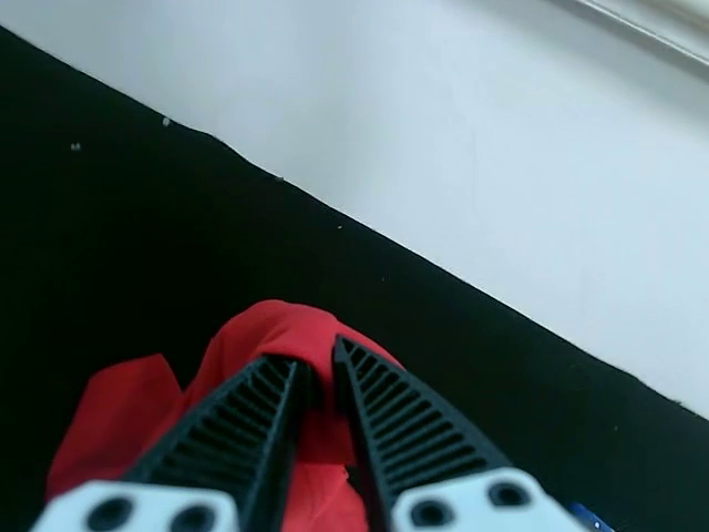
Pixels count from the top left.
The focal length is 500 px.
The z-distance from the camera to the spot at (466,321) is 42cm.
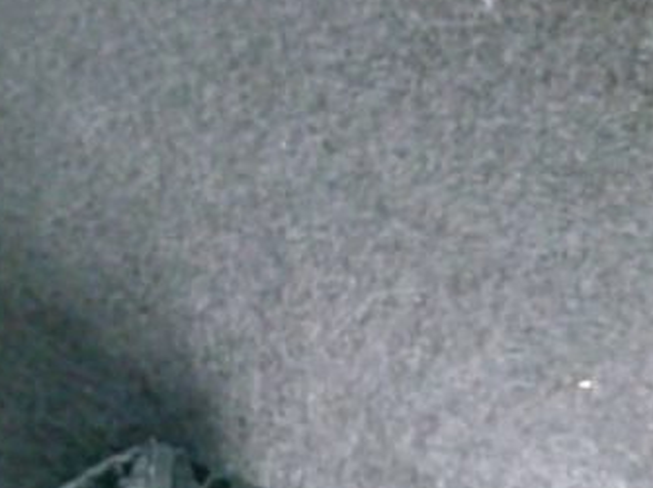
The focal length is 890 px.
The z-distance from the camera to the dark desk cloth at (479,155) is 13cm.
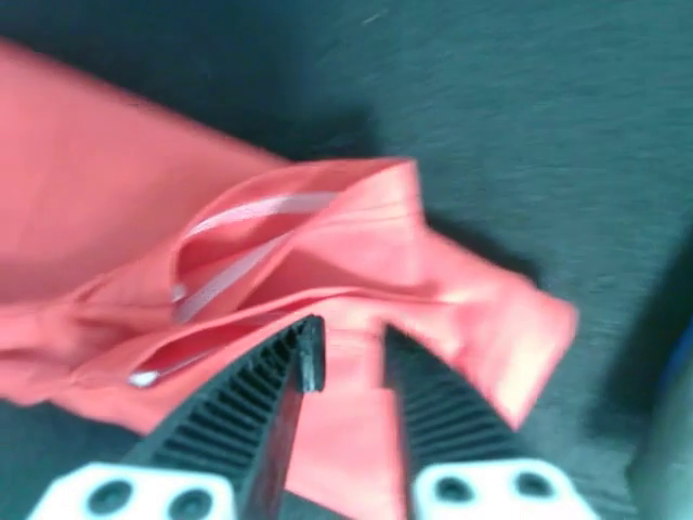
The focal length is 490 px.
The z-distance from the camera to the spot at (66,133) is 18cm.
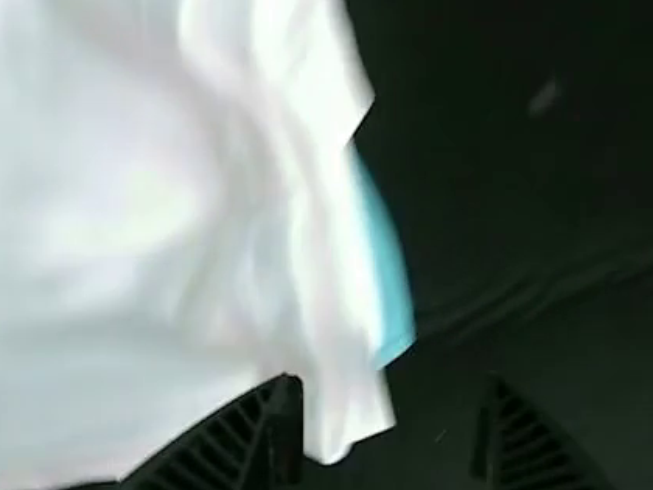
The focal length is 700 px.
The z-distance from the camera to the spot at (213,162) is 24cm.
